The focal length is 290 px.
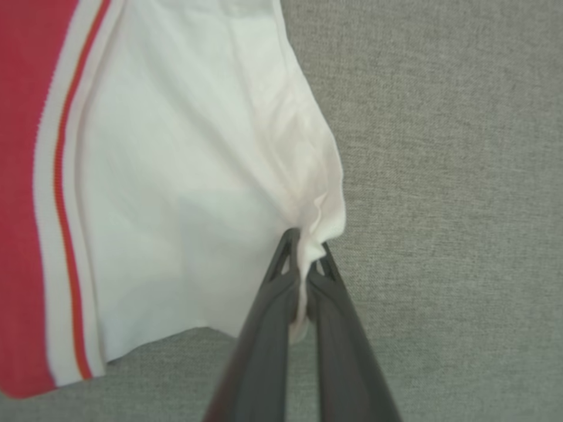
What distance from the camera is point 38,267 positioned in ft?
0.34

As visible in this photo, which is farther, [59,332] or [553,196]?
[553,196]

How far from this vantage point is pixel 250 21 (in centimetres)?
10.6

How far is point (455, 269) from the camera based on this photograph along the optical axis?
12.5 cm

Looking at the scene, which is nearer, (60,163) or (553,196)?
(60,163)

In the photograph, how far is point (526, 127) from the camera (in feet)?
0.42

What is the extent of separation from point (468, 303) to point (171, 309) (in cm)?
12.8

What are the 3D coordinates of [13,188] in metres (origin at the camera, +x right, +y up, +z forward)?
(-0.093, 0.008, 0.100)

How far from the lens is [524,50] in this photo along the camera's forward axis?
0.414 ft

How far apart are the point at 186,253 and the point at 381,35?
0.12 metres

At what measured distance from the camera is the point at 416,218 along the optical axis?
121 millimetres

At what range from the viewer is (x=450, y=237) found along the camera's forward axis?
0.12 metres

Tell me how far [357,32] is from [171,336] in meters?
0.14

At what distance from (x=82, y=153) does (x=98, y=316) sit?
0.196 feet

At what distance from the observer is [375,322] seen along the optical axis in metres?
0.12

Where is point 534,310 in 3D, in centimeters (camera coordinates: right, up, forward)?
(12.2, -4.8, 13.2)

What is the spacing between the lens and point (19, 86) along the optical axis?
9.8 centimetres

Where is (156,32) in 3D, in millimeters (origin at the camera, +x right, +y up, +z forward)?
(-44, 63, 101)

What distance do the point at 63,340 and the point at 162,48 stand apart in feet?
0.37

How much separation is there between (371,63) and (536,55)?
8.6cm

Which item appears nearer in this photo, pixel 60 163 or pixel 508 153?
pixel 60 163
